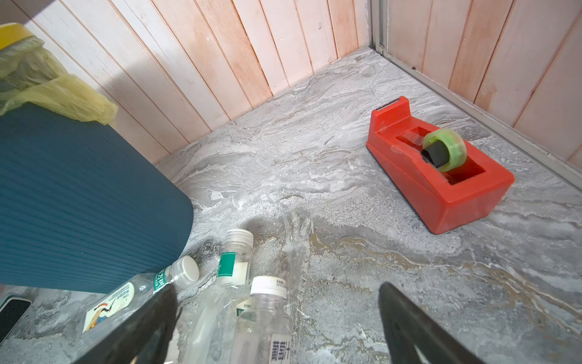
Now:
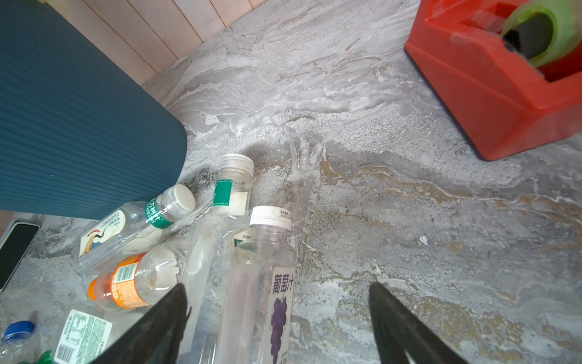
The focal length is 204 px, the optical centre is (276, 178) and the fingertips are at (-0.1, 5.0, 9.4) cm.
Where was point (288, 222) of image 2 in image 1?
[284, 290]
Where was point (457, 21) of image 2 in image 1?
[395, 135]
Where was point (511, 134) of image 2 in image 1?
[441, 217]
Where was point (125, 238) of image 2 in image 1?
[132, 311]
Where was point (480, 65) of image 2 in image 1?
[411, 168]
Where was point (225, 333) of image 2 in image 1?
out of view
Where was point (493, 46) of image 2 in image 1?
[415, 158]
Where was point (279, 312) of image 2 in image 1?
out of view
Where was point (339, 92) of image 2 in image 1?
[321, 176]
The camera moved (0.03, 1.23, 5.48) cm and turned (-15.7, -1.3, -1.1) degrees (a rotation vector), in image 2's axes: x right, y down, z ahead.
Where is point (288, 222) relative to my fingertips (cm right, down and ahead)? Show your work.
Same point in image 1: (284, 290)
Lens distortion: small
Corrected for the turn = (284, 290) rotated by (15.7, 1.3, 1.1) degrees = (286, 226)
Disparity in y = 226 - 222 = 4 px, too small to triangulate
Depth by eye ≈ 18.8 cm
Right of the camera ≈ 1.1 cm
Down from the camera ≈ 3.8 cm
From the fingertips = (right, down, depth) - fingertips = (1.1, 3.8, 18.8) - (-0.1, 5.0, 9.4) = (1.2, -1.2, 9.4) cm
Between the fingers? no
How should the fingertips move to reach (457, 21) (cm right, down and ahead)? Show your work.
Same point in image 1: (395, 135)
Lens distortion: small, but non-square pixels can throw off triangulation
Depth by eye ≈ 17.1 cm
Right of the camera ≈ 15.2 cm
Down from the camera ≈ -12.4 cm
From the fingertips = (right, down, depth) - fingertips = (15.2, -12.4, 17.1) - (-0.1, 5.0, 9.4) = (15.3, -17.4, 7.7) cm
Between the fingers? no
